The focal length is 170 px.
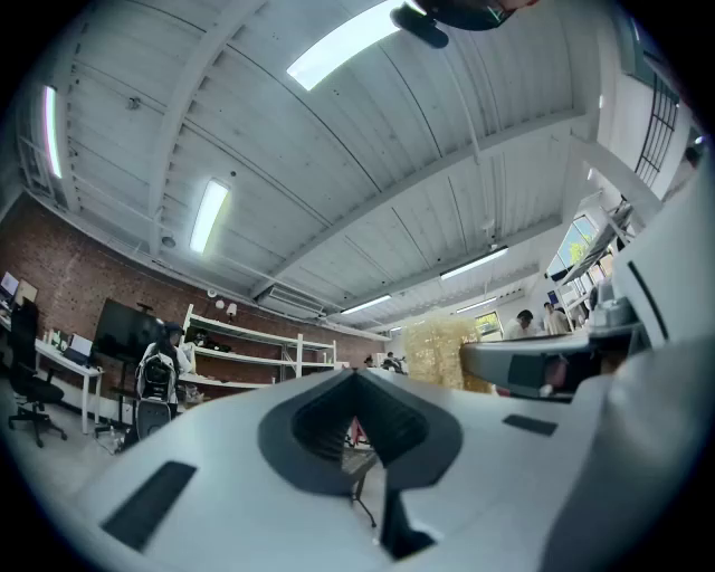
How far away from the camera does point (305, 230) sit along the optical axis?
207.5 centimetres

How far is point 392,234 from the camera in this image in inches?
88.94

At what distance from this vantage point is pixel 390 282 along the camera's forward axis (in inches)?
135.09

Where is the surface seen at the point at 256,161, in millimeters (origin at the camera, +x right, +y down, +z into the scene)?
(-943, -1165, 1229)

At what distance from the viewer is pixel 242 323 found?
2888mm

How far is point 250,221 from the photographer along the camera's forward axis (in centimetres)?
182.2

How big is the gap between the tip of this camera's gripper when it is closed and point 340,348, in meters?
5.16

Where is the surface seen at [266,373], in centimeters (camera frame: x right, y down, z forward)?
(-179.1, 175.7, 287.6)

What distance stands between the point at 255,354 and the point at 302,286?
5.423 ft

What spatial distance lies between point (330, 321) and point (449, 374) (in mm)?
5056

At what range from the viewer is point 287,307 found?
342.1 cm

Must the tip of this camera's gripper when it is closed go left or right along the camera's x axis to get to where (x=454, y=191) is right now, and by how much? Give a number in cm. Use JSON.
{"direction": "right", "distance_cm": 113.8}

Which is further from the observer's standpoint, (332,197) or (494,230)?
(494,230)

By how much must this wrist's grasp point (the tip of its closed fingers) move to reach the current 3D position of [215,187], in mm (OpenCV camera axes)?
(-1176, -864, 912)

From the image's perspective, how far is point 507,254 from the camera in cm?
277.2

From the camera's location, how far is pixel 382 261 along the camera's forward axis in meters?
2.80

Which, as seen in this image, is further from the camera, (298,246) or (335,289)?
(335,289)

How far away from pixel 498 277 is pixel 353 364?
195.44 inches

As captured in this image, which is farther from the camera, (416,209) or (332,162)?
(416,209)

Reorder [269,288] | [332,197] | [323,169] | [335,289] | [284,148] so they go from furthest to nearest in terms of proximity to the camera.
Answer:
[335,289]
[269,288]
[332,197]
[323,169]
[284,148]

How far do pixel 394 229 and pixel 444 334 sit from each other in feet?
7.35

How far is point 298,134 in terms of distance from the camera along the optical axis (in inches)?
43.22

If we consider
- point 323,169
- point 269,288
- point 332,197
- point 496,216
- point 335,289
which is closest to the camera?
point 323,169

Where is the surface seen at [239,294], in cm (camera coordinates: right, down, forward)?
(-232.7, 18.2, 294.6)

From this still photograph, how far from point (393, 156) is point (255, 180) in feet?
4.55

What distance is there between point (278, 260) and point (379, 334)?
536.0cm

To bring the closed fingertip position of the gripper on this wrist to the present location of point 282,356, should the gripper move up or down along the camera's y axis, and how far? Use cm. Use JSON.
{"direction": "down", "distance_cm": 148.7}
